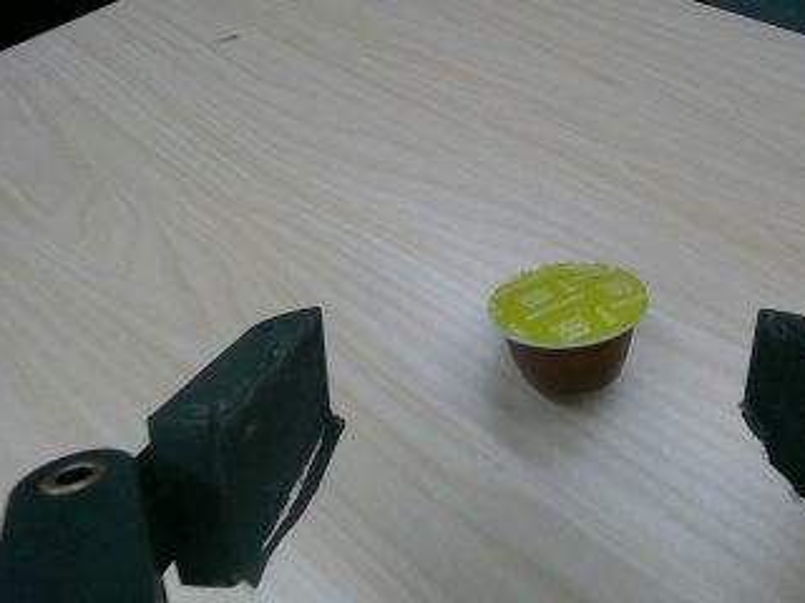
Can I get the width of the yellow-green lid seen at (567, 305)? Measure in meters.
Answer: About 0.051 m
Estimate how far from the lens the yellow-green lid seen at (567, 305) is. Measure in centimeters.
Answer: About 18.0 cm
